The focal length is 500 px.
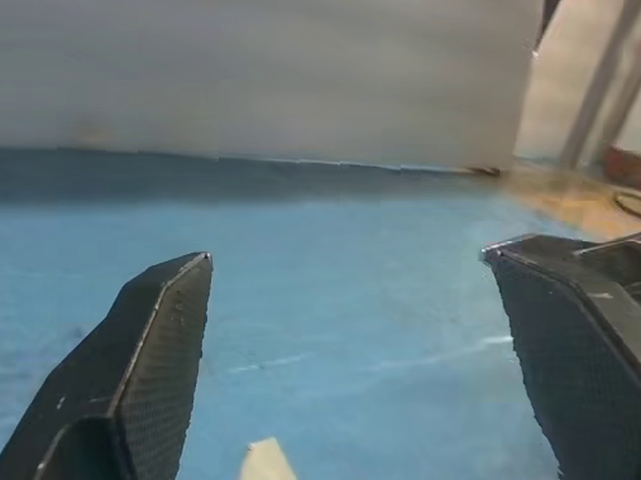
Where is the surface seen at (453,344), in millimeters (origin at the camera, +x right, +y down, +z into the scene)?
(84, 67, 322)

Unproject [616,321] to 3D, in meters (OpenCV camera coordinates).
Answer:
(0.042, 0.011, 0.071)

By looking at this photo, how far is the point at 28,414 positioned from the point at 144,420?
0.56 inches

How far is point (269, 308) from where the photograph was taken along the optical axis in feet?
1.027

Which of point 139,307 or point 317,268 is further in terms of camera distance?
point 317,268

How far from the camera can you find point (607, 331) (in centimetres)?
7.0

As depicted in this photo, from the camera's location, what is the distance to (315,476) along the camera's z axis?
20.4 centimetres

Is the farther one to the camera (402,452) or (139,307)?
(402,452)

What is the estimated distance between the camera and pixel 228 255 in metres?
0.367

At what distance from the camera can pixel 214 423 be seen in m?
0.217

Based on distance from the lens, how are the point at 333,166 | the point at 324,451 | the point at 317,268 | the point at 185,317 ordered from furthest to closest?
the point at 333,166, the point at 317,268, the point at 324,451, the point at 185,317

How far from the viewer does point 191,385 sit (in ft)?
0.290

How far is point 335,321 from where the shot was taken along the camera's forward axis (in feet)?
1.037

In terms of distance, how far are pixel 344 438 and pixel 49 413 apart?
7.28 inches

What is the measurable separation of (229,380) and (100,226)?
18.8cm

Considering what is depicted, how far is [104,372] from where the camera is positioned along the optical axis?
0.064 metres

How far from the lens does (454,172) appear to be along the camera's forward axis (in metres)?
0.820

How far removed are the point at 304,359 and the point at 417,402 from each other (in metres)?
0.063

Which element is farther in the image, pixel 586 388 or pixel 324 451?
pixel 324 451

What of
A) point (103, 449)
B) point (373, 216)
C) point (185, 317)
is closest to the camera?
point (103, 449)

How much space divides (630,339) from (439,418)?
0.657 ft

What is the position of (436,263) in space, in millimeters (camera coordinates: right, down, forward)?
(102, 21, 444)

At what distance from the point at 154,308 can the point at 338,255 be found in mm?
338
